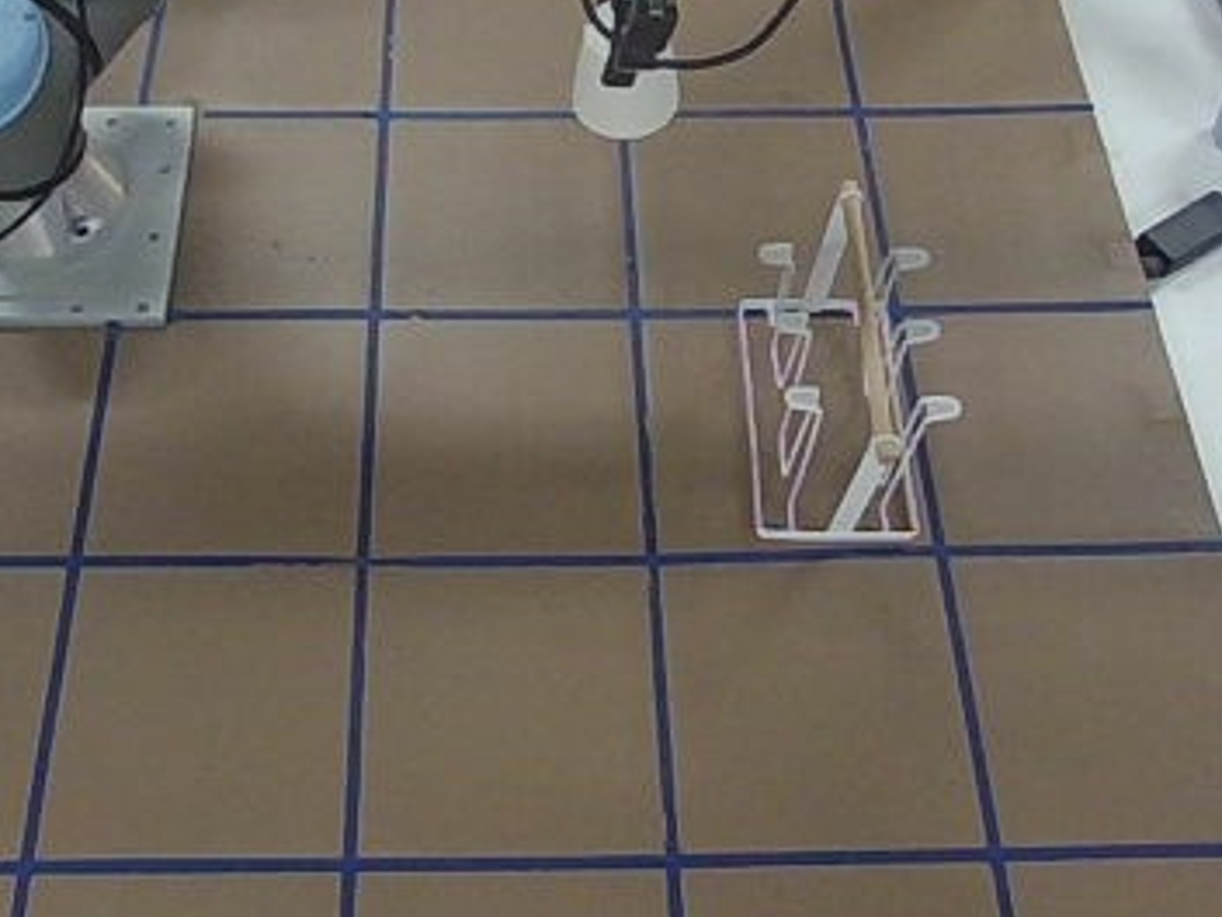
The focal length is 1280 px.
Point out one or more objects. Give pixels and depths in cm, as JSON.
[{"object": "white wire cup rack", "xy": [834, 428], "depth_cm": 111.7}, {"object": "black power adapter", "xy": [1161, 244], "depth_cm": 128.0}]
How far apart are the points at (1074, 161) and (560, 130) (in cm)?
50.7
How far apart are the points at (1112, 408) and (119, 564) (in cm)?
86.7
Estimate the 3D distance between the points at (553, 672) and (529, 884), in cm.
15.9
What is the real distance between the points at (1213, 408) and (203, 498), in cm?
94.1
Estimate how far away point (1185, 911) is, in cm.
92.5
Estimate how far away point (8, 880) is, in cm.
94.2
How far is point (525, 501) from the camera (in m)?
1.09
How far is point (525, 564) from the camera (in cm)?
106.1
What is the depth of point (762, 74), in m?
1.32
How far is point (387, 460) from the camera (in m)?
1.11
